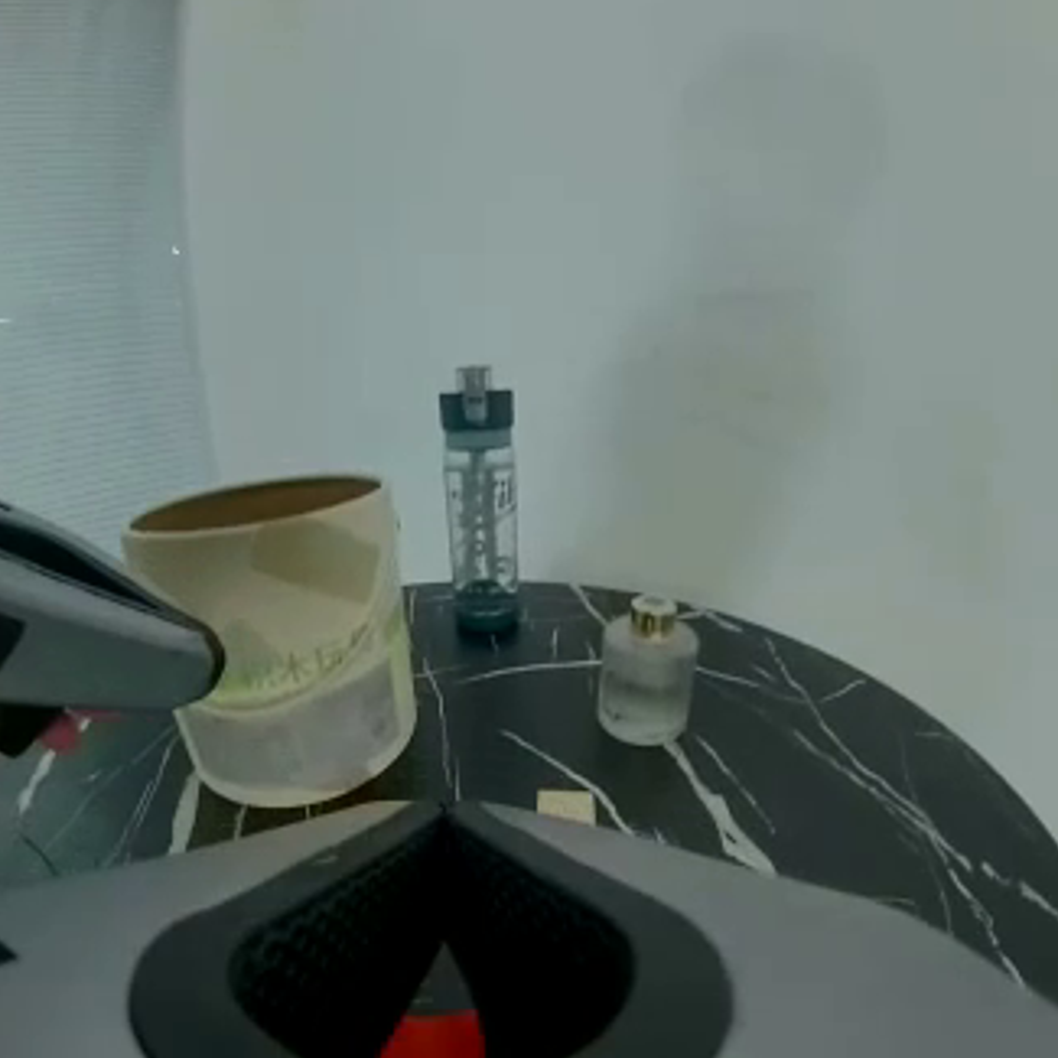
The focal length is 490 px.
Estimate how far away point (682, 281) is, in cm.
50.8
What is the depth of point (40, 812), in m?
0.263
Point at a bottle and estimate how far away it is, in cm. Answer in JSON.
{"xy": [649, 655], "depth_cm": 30.8}
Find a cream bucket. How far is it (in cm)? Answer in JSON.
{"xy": [288, 568], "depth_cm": 24.1}
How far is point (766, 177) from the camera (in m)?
0.398
